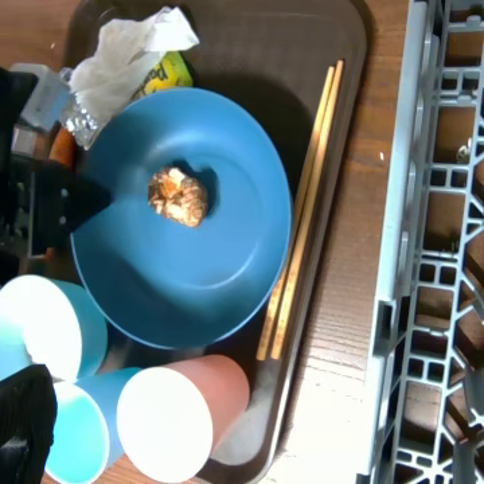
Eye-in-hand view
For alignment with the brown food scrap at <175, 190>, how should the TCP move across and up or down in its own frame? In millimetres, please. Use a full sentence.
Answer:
The sideways and vertical offset from the gripper's axis to the brown food scrap at <175, 190> is 92 mm left and 42 mm down.
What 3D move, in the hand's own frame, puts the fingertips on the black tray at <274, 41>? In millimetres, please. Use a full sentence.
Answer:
Using the gripper's own axes, the move from the fingertips to the black tray at <274, 41> is 9 mm left, 71 mm up and 325 mm forward.
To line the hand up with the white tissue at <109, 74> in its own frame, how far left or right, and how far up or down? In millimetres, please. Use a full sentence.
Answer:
The alignment correction needed for the white tissue at <109, 74> in the gripper's frame is 159 mm left and 44 mm up.
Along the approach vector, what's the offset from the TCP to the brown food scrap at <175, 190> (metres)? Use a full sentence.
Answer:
Only counting the approach direction, the brown food scrap at <175, 190> is forward of the fingertip plane by 0.276 m.
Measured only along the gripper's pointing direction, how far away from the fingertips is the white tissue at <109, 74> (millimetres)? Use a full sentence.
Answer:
Moving straight along its axis, the tool tip reaches the level of the white tissue at <109, 74> after 344 mm.
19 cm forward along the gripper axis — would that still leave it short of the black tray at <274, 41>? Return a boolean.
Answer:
true
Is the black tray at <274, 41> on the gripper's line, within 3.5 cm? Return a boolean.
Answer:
false
